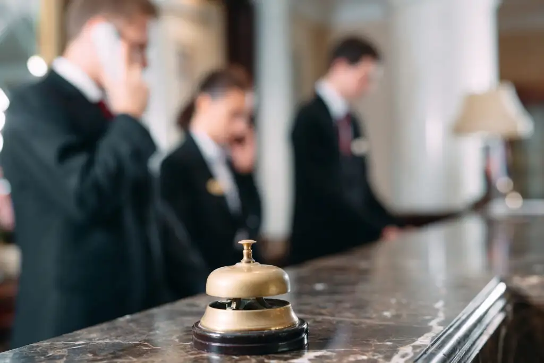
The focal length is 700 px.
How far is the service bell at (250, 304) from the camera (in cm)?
88.4
